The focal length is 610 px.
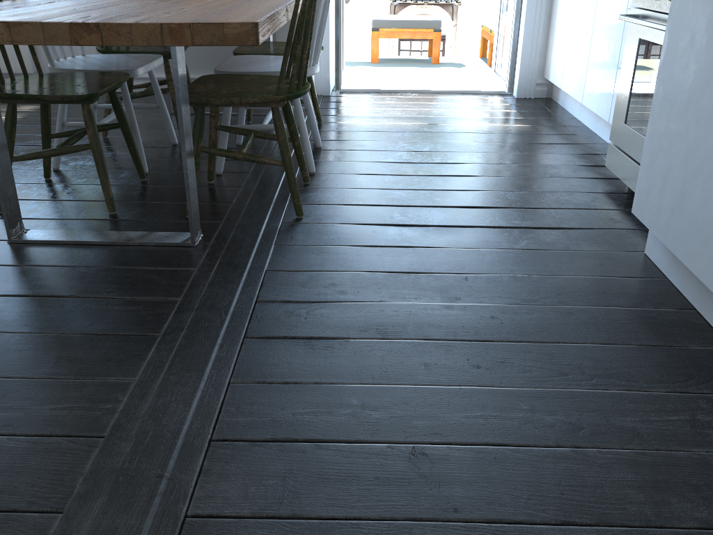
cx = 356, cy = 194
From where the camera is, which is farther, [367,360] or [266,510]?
[367,360]

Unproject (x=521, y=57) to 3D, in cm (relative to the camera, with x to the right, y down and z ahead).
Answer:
(108, -89, 400)

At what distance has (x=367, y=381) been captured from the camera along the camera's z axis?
4.50 feet

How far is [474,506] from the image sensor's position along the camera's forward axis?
3.48ft

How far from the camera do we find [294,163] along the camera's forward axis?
2.78m

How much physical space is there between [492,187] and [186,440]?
65.9 inches

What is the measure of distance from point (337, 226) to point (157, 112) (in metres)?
1.97

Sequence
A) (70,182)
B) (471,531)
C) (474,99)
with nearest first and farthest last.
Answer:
(471,531) → (70,182) → (474,99)

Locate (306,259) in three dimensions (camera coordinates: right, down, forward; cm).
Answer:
(-16, 20, 191)

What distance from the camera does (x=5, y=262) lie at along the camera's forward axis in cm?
187

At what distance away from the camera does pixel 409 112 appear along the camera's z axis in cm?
370

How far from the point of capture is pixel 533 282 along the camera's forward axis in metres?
1.79

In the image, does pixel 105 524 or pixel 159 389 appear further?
pixel 159 389

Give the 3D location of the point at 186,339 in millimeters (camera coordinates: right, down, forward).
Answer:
(-415, 356, 1502)

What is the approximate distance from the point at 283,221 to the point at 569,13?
233 cm

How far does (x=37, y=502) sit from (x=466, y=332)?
38.5 inches

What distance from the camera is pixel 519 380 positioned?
138 centimetres

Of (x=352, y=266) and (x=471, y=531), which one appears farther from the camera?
(x=352, y=266)

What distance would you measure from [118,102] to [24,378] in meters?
1.29

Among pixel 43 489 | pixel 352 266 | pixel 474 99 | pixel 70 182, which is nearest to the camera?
pixel 43 489

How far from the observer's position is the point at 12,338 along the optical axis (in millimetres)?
1510

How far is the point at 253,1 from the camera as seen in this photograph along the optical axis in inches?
93.6

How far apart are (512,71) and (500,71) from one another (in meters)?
7.90
